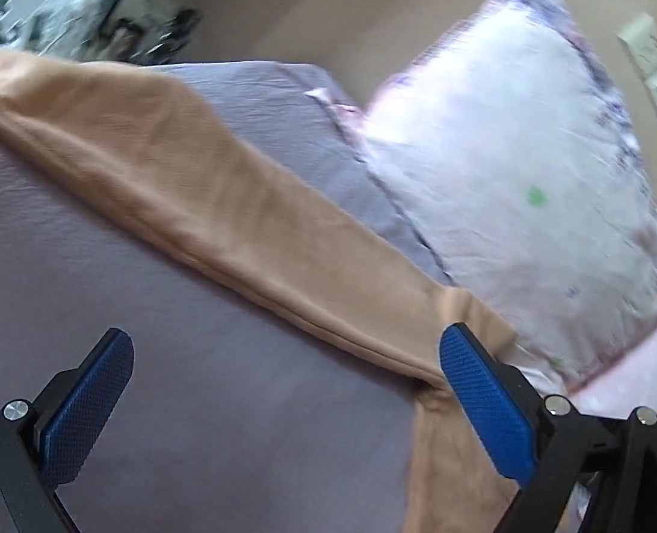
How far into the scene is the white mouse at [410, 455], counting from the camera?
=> This image doesn't seem to have a white mouse in it.
Looking at this photo, what's the depth of pixel [431, 58]?
=> 337 mm
